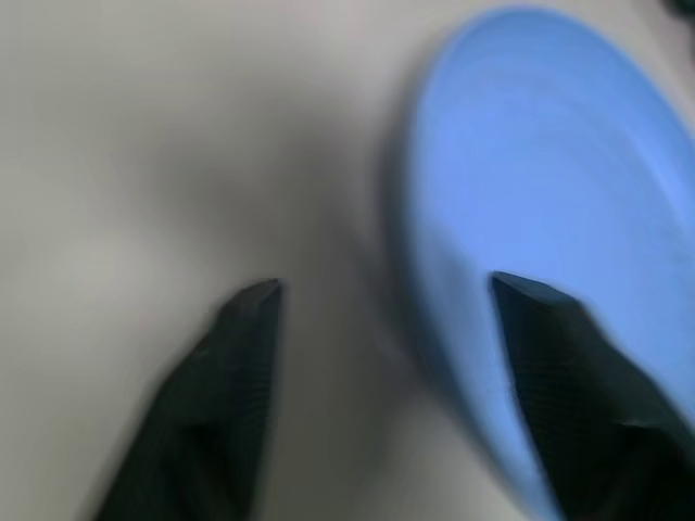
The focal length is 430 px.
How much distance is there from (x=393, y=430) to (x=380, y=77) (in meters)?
0.109

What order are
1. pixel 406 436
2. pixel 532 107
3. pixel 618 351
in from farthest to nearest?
1. pixel 532 107
2. pixel 406 436
3. pixel 618 351

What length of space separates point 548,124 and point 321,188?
117 mm

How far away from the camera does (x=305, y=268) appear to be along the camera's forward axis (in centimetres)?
11.1

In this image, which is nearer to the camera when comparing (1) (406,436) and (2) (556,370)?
(2) (556,370)

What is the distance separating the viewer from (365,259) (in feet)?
0.394

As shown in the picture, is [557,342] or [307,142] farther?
[307,142]

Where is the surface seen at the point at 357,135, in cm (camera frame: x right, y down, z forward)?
(0.5, -3.8, 13.2)

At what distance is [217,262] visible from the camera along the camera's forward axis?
0.101 metres

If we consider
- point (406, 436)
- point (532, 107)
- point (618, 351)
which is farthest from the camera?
point (532, 107)

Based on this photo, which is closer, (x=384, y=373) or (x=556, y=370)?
(x=556, y=370)

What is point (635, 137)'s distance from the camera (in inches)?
8.16

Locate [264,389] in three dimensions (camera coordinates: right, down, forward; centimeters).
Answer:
(-1.4, 2.4, 8.0)

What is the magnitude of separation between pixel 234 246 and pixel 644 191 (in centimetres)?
20.1

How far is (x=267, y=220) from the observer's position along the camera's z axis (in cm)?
11.0

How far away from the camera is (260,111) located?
0.119 m

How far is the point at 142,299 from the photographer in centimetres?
9.0

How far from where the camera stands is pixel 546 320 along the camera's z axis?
76 millimetres

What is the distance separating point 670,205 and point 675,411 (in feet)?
0.637

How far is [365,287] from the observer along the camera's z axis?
0.117 metres

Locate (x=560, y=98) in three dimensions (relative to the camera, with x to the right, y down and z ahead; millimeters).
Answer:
(96, -71, 187)

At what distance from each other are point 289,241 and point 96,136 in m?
0.050

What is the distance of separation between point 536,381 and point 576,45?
173 mm
